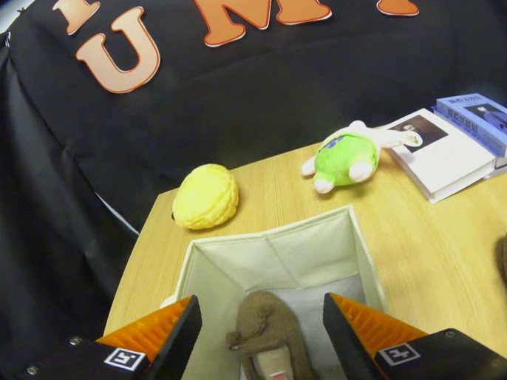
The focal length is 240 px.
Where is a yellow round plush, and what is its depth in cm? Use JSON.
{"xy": [205, 197], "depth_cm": 47.9}
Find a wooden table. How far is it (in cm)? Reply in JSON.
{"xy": [431, 250], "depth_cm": 30.0}
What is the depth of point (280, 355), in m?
0.240
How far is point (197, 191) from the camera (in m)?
0.490
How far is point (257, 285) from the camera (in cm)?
32.8
